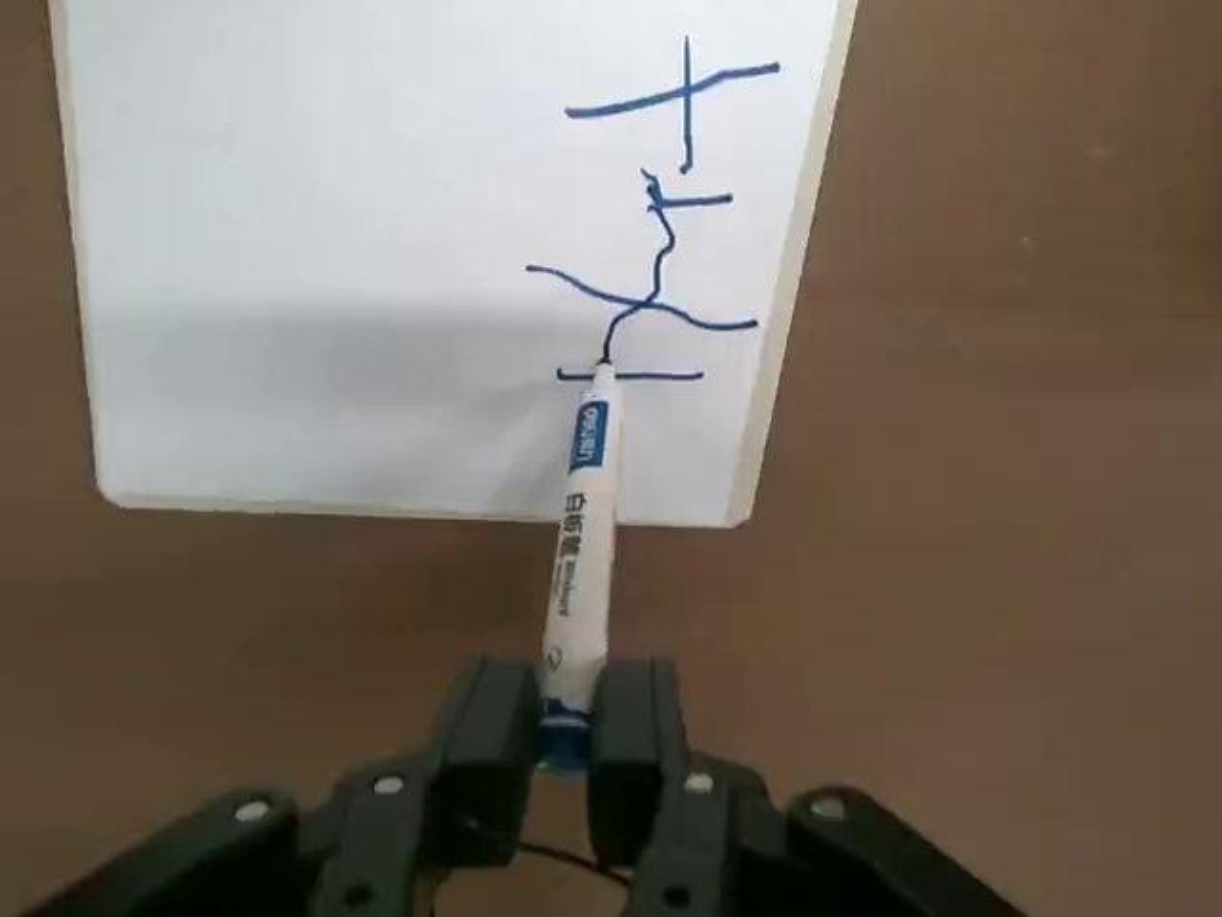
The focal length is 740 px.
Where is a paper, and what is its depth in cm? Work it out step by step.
Position in the image: (380, 232)
Edges: (79, 262), (800, 262)
Span in pixels = 800 - 79 = 721 px
Actual span ≈ 22.2 cm
Depth = focal length × actual span / span in pixels = 740 × 22.2 / 721 = 22.8 cm
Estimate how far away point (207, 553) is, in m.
0.246
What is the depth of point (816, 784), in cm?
34.8
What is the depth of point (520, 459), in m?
0.258
